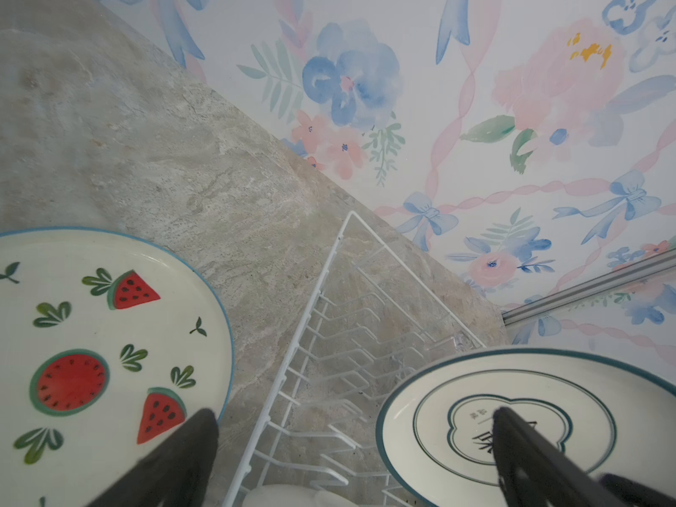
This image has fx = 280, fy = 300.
In this image, is the dish rack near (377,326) less than 30 cm from the tips of the fingers?
a) No
b) Yes
-> a
What's the fingertip-to-target distance if the target is the white plate near (628,426)?
a) 16 cm
b) 23 cm
-> a
